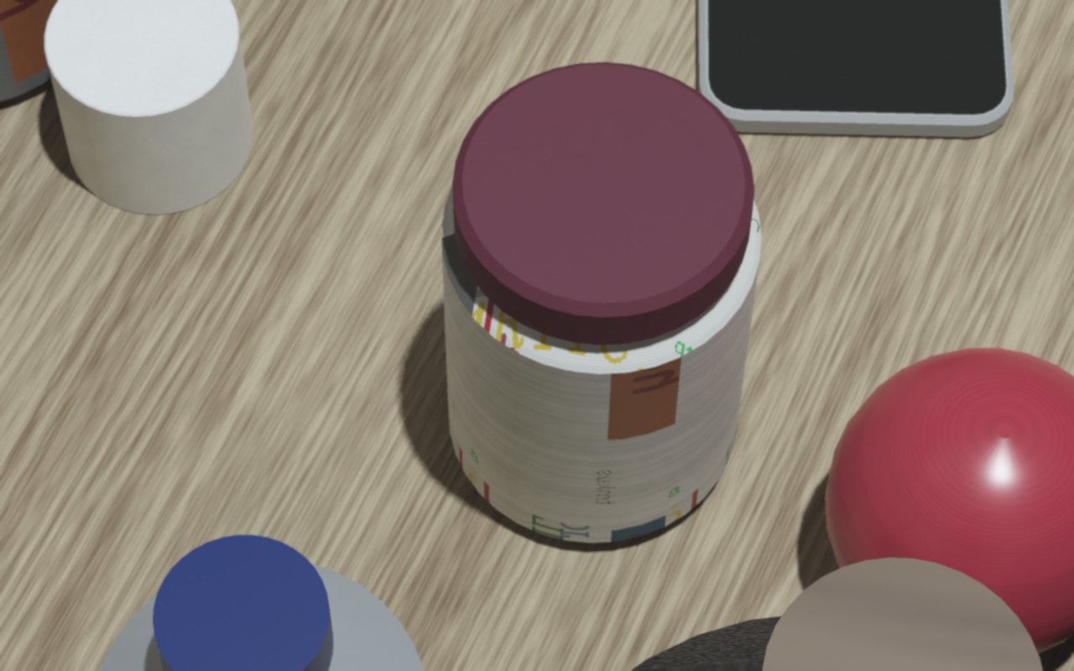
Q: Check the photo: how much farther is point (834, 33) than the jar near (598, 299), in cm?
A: 14.7 cm
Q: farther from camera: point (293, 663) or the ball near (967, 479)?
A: The ball near (967, 479)
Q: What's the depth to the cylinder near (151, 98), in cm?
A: 67.7 cm
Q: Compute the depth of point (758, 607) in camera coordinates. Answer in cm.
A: 66.2 cm
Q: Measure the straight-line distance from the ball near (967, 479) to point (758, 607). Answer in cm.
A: 7.4 cm
